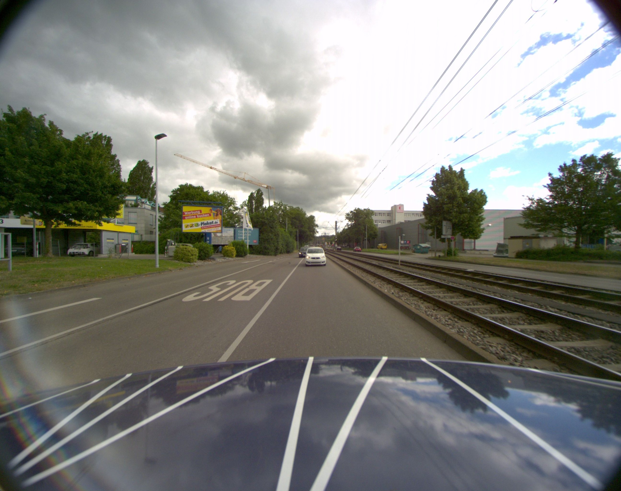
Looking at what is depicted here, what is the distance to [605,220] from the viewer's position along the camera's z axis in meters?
16.6

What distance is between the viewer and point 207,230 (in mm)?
21683

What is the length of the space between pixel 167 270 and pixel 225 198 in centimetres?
4793

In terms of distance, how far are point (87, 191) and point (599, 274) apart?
2923 cm

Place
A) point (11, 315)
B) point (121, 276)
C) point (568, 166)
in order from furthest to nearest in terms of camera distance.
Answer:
point (568, 166)
point (121, 276)
point (11, 315)

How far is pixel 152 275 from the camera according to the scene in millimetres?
11794

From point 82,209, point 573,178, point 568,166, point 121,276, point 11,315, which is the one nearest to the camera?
point 11,315

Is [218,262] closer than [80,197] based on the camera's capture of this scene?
No

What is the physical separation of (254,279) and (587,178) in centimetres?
2653

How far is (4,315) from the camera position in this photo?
548 cm

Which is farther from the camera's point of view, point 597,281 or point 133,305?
point 597,281

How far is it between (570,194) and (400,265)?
15.9m

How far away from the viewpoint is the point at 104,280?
9362 millimetres

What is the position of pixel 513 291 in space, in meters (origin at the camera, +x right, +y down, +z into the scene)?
(6.57, 1.42, 7.11)

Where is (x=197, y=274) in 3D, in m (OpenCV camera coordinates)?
(-6.97, 1.60, 13.26)

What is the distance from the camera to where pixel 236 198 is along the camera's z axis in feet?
201

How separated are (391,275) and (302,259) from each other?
56.5 feet

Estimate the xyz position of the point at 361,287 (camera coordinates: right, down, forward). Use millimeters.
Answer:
(1947, 1525, 8460)

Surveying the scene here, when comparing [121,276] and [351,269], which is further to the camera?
[351,269]

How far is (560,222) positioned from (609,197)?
300cm

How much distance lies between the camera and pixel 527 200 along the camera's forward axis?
21459 mm

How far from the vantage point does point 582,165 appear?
18892 millimetres

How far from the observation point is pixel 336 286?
8.72m
